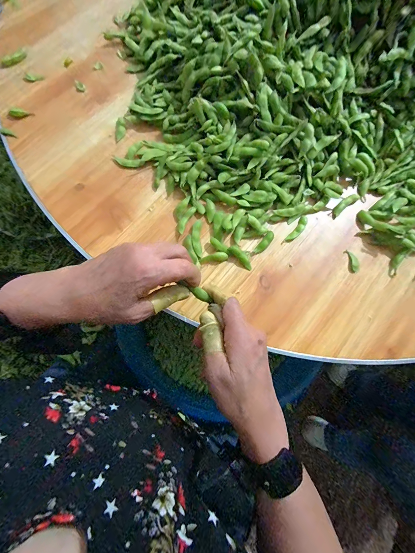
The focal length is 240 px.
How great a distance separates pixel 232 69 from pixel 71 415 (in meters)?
0.456

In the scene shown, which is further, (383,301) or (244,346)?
(383,301)

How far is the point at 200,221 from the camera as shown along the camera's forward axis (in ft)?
1.139

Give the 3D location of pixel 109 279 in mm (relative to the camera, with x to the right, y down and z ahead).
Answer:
(-85, 3, 211)

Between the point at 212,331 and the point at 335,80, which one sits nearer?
the point at 212,331

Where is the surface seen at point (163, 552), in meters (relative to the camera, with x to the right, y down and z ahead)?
(-0.030, 0.185, 0.163)

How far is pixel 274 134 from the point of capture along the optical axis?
0.343m

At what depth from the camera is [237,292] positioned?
32.6cm

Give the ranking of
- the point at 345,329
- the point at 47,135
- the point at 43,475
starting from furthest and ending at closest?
the point at 47,135 → the point at 345,329 → the point at 43,475

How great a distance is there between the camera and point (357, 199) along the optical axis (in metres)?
0.367

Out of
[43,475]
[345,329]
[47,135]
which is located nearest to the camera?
[43,475]

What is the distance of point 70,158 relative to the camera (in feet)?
1.209

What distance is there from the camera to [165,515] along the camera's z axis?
18.1 cm

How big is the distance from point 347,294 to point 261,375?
19.6 cm

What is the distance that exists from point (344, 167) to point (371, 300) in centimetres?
20.1

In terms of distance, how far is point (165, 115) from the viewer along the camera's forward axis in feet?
1.217

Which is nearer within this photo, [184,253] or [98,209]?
[184,253]

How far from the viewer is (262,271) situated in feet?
1.103

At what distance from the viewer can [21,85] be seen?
0.403m

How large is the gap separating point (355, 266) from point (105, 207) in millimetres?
366

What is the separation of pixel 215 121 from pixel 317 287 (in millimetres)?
277

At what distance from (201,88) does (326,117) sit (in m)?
0.183

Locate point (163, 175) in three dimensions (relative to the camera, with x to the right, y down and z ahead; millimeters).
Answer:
(-65, -150, 361)
